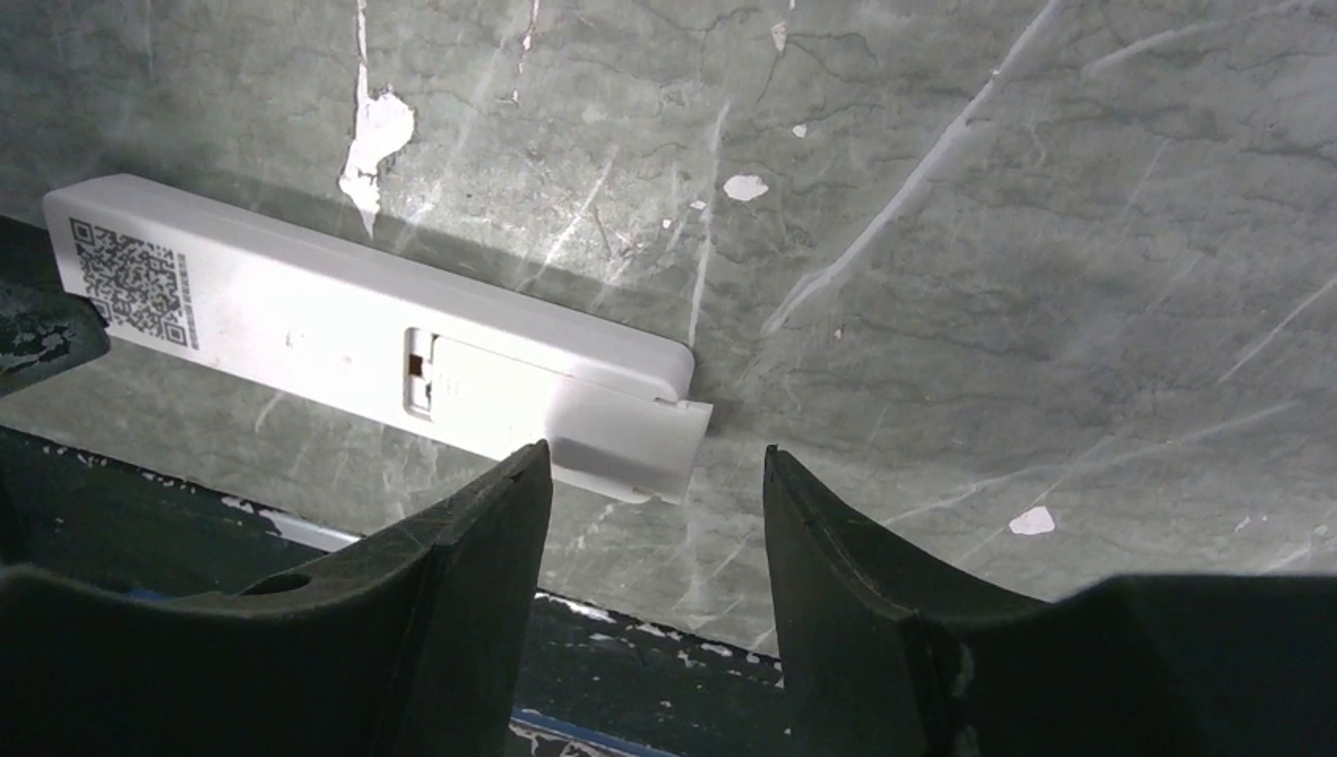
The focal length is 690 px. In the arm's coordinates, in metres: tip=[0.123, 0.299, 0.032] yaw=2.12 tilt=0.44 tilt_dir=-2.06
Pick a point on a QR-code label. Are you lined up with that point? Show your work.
QR-code label: at (136, 279)
Where the gripper would land: (657, 455)
Error right in the image ≈ -0.121 m
Error up in the image ≈ 0.033 m
Image right, in the arm's axes = (cos(yaw), sin(yaw)) = (cos(2.12), sin(2.12)) = (-0.522, 0.853)
Image up, in the arm's axes = (-sin(yaw), cos(yaw)) = (-0.853, -0.522)
Move = error right × image right + error up × image up = -0.121 × (-0.522, 0.853) + 0.033 × (-0.853, -0.522) = (0.035, -0.120) m
New position = tip + move = (0.123, 0.299) + (0.035, -0.120) = (0.158, 0.179) m
Distance to move = √(0.035² + (-0.120)²) = 0.125 m
Lined up (within 0.02 m)? 0.125 ≥ 0.02, so no
